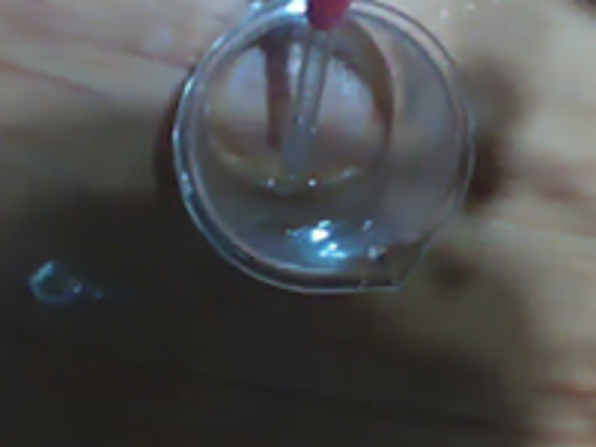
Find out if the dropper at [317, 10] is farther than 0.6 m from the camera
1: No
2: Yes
1
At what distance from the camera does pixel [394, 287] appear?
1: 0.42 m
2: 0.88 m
1
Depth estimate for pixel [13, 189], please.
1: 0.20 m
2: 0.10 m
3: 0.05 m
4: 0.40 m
4
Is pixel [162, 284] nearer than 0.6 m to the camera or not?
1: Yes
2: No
1
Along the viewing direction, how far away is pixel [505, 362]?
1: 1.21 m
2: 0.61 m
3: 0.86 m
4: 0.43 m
4
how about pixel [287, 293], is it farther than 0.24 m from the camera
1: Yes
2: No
1
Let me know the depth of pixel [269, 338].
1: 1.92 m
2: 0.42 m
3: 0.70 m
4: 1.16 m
2
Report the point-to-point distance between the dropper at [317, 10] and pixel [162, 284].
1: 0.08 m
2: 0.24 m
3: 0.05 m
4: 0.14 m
4
